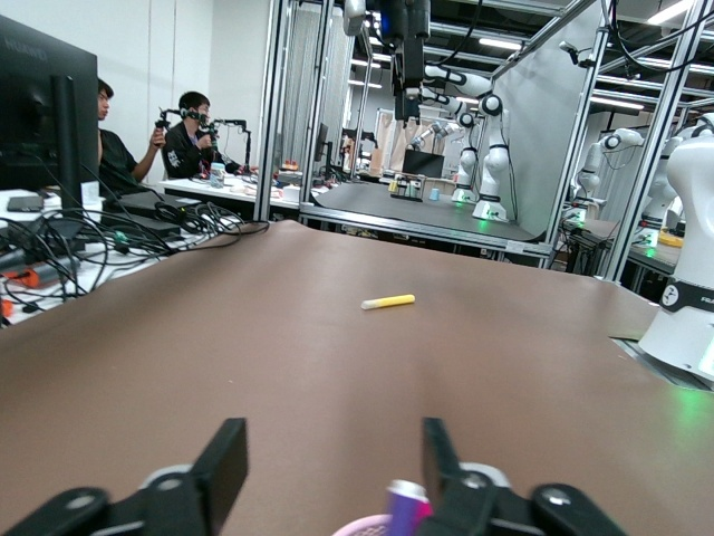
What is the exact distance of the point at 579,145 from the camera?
6.634ft

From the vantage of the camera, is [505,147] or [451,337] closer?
[451,337]

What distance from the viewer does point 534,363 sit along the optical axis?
27.28 inches

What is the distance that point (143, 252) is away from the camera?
3.061 ft

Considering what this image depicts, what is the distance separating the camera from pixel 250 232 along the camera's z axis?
1262 mm

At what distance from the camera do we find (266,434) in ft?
1.380

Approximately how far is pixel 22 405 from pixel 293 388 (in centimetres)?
26.3

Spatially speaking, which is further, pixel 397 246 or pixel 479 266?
pixel 397 246

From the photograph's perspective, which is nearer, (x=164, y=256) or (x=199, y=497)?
(x=199, y=497)

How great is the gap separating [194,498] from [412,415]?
41.2cm

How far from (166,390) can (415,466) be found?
0.275m

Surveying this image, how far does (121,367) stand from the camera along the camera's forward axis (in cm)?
49.4

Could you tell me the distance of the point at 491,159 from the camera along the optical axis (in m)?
2.574

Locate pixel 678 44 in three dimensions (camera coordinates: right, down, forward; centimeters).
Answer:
(82.4, -59.3, 111.2)

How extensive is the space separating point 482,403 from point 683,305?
1.473ft

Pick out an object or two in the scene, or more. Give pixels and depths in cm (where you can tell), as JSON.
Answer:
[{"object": "yellow pen", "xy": [388, 302], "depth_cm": 84.1}, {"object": "purple pen", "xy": [404, 505], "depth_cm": 16.8}, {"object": "holder", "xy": [364, 527]}]

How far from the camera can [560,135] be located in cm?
218.2

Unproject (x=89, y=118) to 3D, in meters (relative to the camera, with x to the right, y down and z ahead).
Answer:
(-0.646, -0.368, 1.022)
